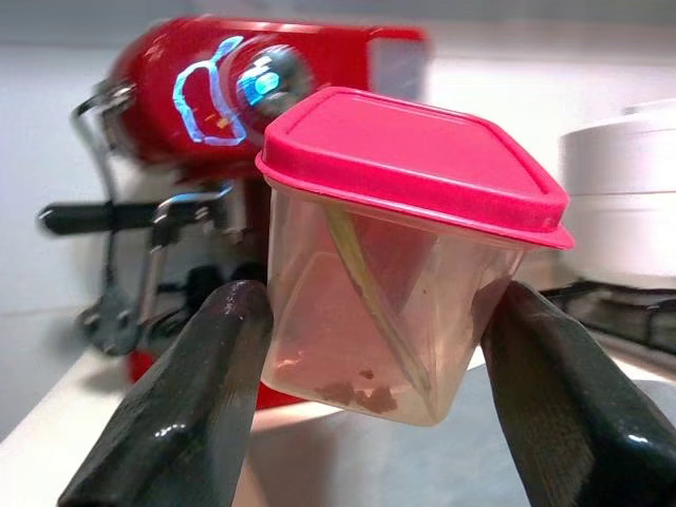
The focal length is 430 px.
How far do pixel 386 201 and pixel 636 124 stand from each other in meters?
0.444

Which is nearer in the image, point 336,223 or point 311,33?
point 336,223

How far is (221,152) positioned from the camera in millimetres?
288

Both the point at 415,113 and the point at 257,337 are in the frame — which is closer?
the point at 257,337

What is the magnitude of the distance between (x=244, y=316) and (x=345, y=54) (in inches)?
10.35

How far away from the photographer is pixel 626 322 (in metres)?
0.410

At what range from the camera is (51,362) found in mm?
476

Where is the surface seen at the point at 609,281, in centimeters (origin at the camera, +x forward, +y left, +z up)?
(45.0, -28.5, -2.9)

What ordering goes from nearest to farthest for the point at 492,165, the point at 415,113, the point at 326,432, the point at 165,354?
the point at 165,354 → the point at 492,165 → the point at 415,113 → the point at 326,432

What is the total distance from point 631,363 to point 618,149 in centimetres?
20.7

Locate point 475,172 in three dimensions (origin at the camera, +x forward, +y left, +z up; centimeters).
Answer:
(8.0, -2.5, 1.5)

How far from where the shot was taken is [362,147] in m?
0.082

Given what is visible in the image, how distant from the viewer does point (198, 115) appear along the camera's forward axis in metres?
0.276

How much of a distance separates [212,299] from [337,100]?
7.0cm

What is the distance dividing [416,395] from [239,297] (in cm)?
5.1

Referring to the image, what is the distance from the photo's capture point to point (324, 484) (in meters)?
0.225

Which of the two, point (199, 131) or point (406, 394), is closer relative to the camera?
point (406, 394)

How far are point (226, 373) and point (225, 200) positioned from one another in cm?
29.3

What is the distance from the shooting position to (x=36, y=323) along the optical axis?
0.465 meters

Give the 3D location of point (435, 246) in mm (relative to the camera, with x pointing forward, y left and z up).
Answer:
(80, -18, 1)

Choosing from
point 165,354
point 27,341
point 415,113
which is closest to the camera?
point 165,354

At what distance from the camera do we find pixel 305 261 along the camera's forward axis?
0.090 metres

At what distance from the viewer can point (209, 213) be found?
348mm
